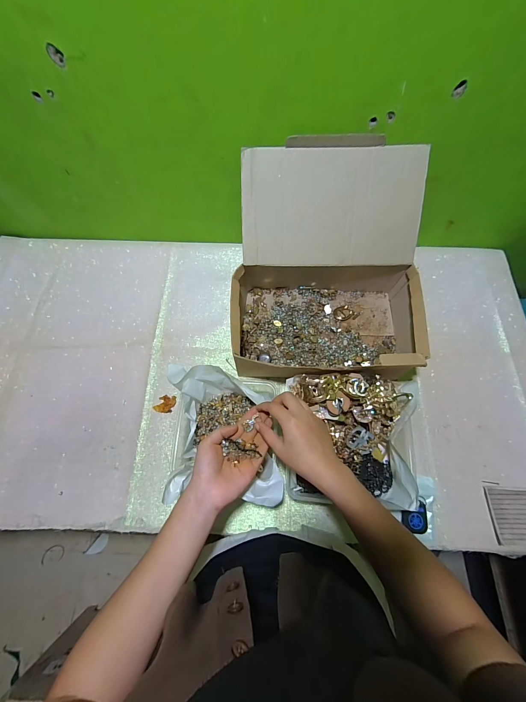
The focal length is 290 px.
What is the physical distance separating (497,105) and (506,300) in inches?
13.70

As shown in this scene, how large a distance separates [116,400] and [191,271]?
12.72 inches

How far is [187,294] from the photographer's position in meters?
0.641

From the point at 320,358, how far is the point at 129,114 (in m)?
0.514

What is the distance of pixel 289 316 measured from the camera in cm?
60.3

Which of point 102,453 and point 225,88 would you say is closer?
point 225,88

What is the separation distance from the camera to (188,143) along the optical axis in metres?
0.487

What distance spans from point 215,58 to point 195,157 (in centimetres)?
14.4

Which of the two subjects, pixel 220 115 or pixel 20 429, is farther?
pixel 20 429

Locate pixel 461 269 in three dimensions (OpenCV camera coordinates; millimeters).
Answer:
(437, -179, 631)

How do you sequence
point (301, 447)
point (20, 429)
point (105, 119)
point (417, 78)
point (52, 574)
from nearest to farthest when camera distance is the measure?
point (301, 447) < point (417, 78) < point (105, 119) < point (20, 429) < point (52, 574)

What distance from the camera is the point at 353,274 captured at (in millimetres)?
590

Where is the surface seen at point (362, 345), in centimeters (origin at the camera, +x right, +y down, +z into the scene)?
(20.1, -1.1, 57.8)

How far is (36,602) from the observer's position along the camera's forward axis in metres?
0.985

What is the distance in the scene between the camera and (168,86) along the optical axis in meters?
0.410

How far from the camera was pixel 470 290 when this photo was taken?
2.014 ft

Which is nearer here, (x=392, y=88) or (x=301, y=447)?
(x=301, y=447)

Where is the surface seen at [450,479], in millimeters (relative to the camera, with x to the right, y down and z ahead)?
(322, 220, 491)

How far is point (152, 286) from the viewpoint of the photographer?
64.4cm

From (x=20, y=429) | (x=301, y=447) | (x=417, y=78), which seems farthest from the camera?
(x=20, y=429)

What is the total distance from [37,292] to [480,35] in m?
0.854

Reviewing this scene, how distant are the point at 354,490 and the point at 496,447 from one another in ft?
1.131

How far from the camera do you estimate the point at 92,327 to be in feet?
1.988
